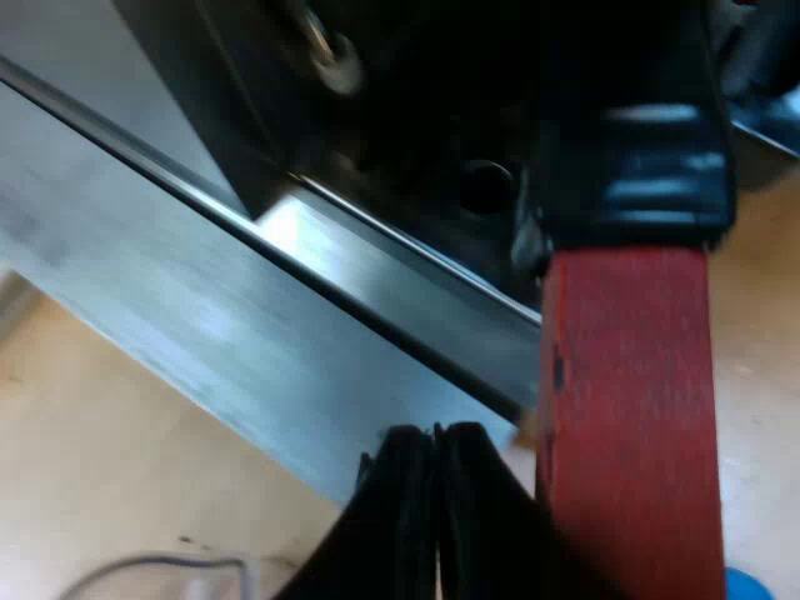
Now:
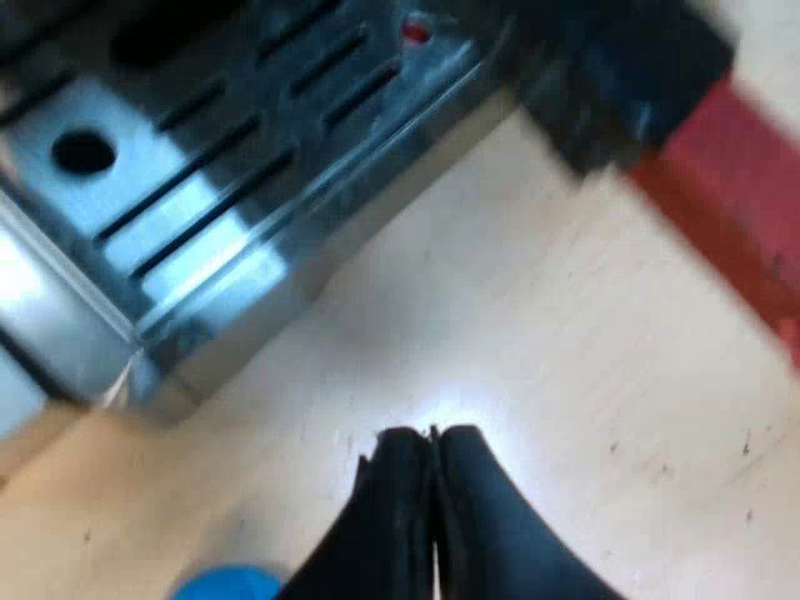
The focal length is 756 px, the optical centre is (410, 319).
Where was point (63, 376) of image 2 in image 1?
[516, 398]
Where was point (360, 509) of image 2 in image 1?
on the gripper
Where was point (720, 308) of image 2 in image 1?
out of view
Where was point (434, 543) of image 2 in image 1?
on the gripper
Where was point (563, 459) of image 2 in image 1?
out of view
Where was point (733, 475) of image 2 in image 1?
out of view
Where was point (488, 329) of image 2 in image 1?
out of view
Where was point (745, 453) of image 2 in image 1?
out of view
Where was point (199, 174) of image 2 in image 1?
hidden
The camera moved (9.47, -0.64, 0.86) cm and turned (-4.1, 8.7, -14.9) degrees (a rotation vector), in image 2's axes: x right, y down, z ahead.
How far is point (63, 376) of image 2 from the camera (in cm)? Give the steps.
In image 1: (516, 398)
Lens distortion: small
Corrected for the turn = (516, 398) rotated by (4.1, -8.7, 14.9) degrees = (385, 353)
Parallax in x = 385 - 63 = 322 px
Pixels from centre = 385 - 410 = -25 px
Depth = (focal length × move right - pixels from centre × move ahead) / parallax = (756 × 9.47 - (-25) × 0.86) / 322 = (7159.32 - (-21.5)) / 322 = 7180.82 / 322 = 22.3 cm
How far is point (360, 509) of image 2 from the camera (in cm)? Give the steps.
In image 1: it moves with the camera, so can't triangulate
Estimated depth ≈ 9.1 cm
